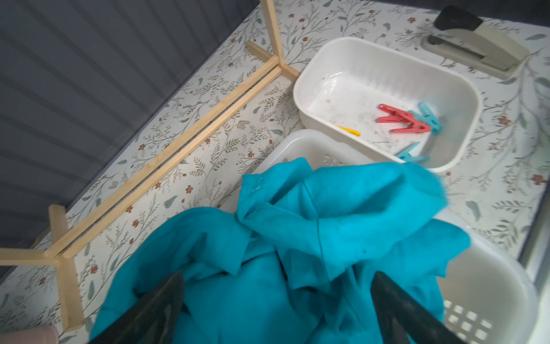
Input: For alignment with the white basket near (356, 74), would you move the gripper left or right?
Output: right
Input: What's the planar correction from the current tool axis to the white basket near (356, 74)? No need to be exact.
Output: right 16 centimeters, up 8 centimeters
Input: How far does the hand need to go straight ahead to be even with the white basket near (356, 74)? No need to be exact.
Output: approximately 35 centimeters
